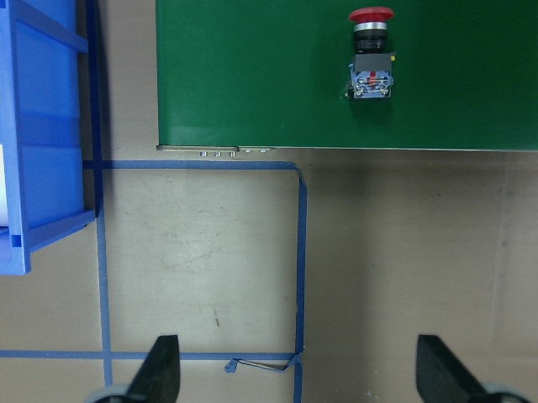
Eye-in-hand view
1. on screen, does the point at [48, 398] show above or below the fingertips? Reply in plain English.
The point at [48, 398] appears below the fingertips in the picture.
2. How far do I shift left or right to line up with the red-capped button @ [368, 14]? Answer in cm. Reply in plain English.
The lateral move that lines the hand up with the red-capped button @ [368, 14] is 7.1cm to the right.
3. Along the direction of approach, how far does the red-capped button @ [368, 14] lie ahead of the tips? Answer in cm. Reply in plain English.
Only counting the approach direction, the red-capped button @ [368, 14] is forward of the fingertip plane by 20.3cm.
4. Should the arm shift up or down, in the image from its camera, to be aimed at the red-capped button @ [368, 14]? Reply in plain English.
Judging by the wrist camera, the tool tip reaches alignment with the red-capped button @ [368, 14] by moving up.
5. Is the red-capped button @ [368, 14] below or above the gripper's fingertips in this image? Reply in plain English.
In the image, the red-capped button @ [368, 14] is above the gripper's fingertips.
